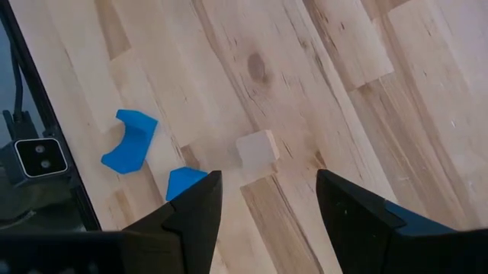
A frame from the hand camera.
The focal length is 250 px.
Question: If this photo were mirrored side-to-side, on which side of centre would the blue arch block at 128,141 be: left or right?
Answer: right

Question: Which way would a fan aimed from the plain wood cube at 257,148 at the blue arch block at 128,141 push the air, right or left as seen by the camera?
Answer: left

